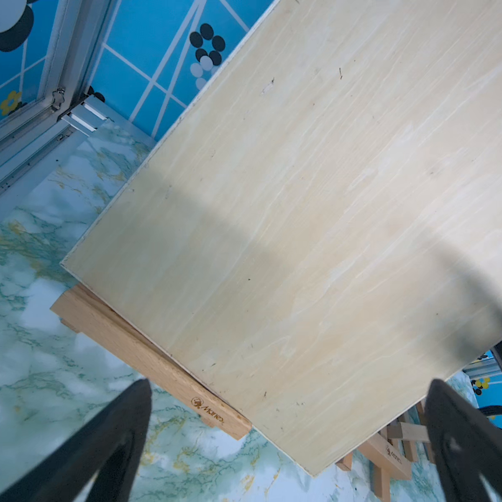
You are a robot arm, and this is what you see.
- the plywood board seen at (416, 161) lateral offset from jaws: Right: 85 millimeters.
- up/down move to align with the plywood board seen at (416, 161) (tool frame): Up: 46 millimeters.
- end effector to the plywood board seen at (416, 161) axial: 118 millimeters.
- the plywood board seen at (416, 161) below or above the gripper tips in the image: Above.
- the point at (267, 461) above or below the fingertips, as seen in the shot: Below.
